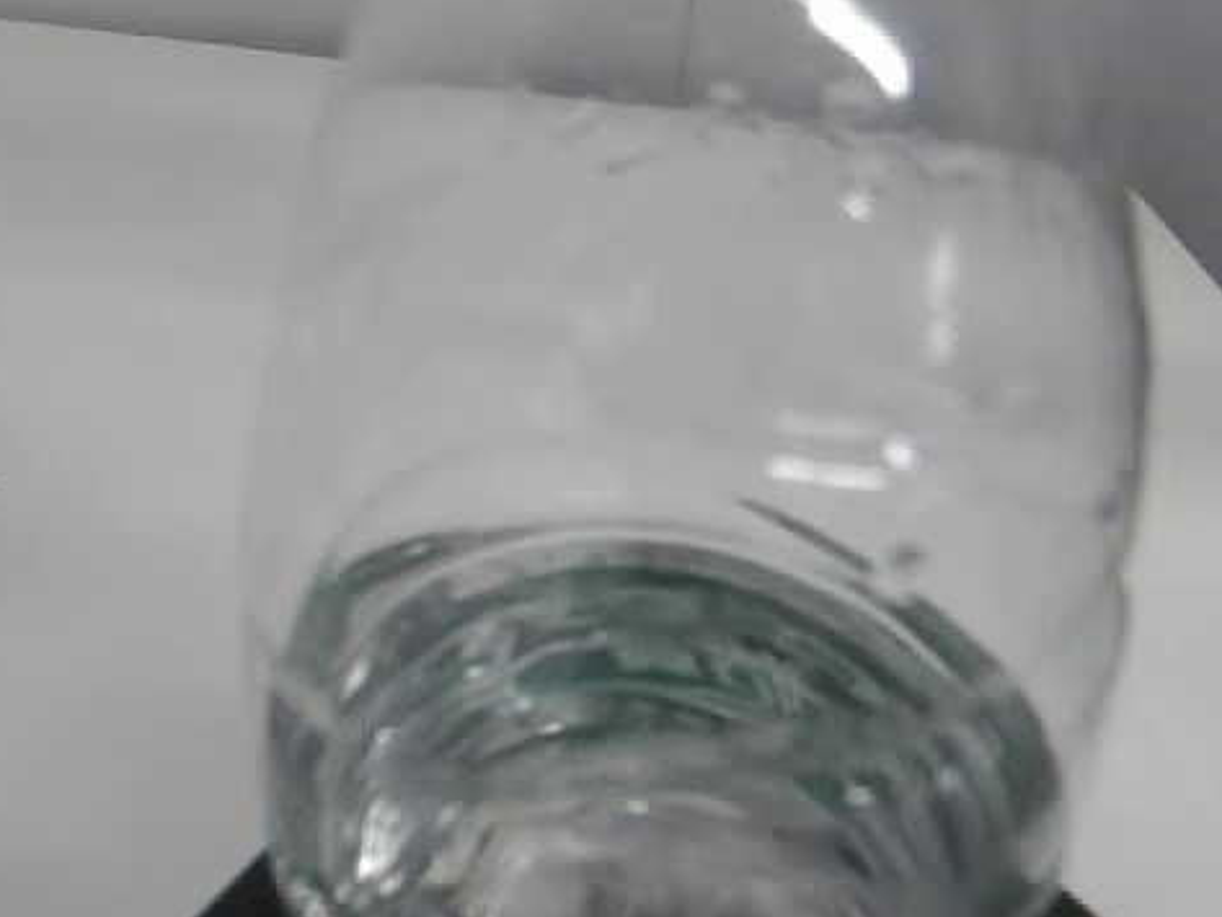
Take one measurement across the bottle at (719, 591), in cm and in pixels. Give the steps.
Physical size ≈ 18.5 cm
Edge pixels: (249, 591), (1122, 591)
Apparent size = 1122 − 249 = 873 px
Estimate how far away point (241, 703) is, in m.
0.226
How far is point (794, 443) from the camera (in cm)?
32.1
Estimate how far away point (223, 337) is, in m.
0.344
